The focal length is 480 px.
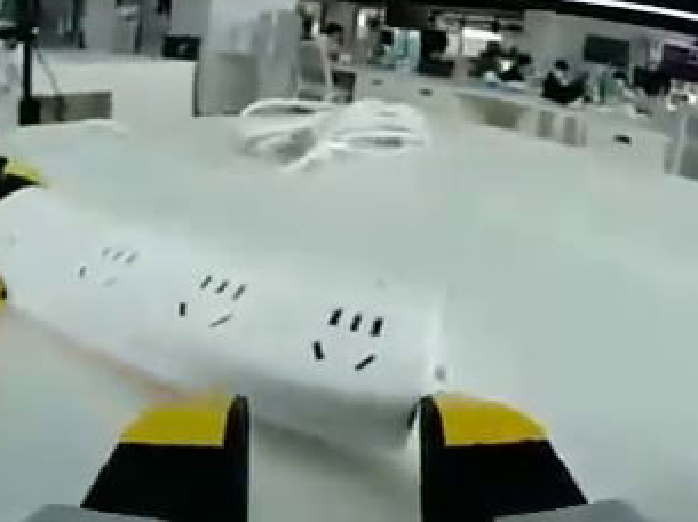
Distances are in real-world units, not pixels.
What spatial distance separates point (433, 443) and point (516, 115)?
2.639 m

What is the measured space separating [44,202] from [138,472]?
171mm

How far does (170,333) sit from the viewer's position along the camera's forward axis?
0.480 feet

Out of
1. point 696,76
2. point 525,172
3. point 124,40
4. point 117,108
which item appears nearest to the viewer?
point 525,172

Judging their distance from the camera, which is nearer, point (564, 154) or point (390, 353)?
point (390, 353)

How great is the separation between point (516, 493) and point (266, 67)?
12.797 ft

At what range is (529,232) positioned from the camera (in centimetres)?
34.8

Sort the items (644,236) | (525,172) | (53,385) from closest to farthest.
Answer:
(53,385) < (644,236) < (525,172)

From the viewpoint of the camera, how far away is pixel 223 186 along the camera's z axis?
362mm

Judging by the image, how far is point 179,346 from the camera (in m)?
0.145

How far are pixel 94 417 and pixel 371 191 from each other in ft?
1.015

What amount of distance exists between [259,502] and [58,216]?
0.153 m

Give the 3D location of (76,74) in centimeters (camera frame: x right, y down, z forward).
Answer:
(-112.1, -73.1, 164.4)

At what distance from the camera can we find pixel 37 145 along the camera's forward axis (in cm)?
40.5

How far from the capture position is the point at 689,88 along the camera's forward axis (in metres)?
3.492

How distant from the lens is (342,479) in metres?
0.128

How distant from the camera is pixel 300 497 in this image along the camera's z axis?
0.120 meters

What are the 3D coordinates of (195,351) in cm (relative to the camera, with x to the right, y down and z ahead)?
(-4.7, 2.9, 14.4)

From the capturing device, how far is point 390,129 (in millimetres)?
547

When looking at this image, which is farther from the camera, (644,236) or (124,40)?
(124,40)

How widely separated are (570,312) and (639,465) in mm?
113

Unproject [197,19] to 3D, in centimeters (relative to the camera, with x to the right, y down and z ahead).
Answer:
(-140.9, -221.0, 391.9)

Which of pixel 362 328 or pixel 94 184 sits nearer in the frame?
pixel 362 328
